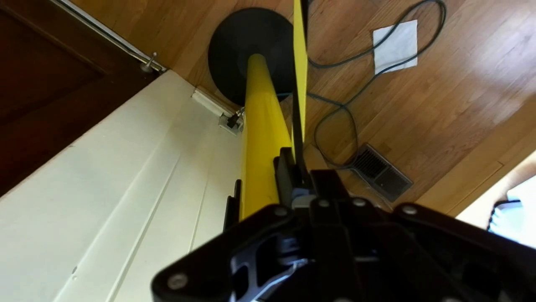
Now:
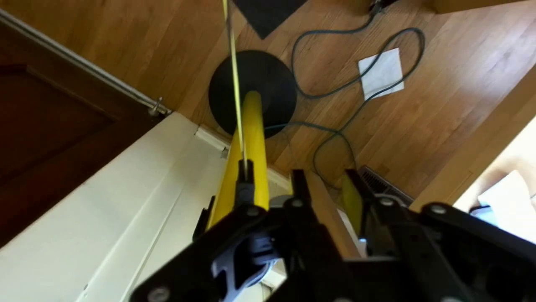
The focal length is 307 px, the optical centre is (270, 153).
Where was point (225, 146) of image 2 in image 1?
[223, 111]
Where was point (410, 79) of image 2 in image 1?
[424, 55]
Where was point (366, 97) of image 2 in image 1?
[376, 71]
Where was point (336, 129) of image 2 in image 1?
[341, 103]
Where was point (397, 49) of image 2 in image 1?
[415, 21]
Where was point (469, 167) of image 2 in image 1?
[500, 157]
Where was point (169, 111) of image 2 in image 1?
[163, 69]
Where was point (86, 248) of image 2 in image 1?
[74, 223]
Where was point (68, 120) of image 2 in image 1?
[49, 69]
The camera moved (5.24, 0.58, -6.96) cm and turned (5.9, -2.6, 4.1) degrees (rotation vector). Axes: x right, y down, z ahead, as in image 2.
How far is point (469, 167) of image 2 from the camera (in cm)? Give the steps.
In image 1: (500, 157)
Lens distortion: small
Corrected for the turn = (500, 157) rotated by (-5.9, 2.6, -4.1) degrees = (524, 172)
Parallax in x = 524 − 469 = 55 px
Pixels from centre = 524 − 270 = 254 px
Depth = (focal length × move right − pixels from centre × move ahead) / parallax = (307 × 5.24 − 254 × (-6.96)) / 55 = (1608.68 − (-1767.84)) / 55 = 3376.52 / 55 = 61.4 cm
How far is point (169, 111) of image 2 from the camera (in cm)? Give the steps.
In image 1: (163, 69)
Lens distortion: small
Corrected for the turn = (163, 69) rotated by (-5.9, 2.6, -4.1) degrees = (176, 110)
Parallax in x = 176 − 169 = 7 px, too small to triangulate
Estimated depth ≈ 126.1 cm
